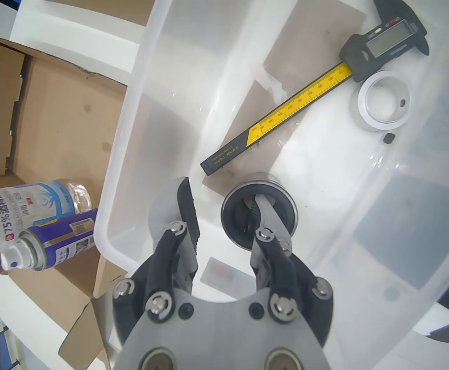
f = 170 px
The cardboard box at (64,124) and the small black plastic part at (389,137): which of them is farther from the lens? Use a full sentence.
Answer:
As for the cardboard box at (64,124) and the small black plastic part at (389,137), the farther away is the cardboard box.
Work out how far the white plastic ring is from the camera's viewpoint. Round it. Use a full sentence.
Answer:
From the lens, the white plastic ring is about 13 centimetres away.
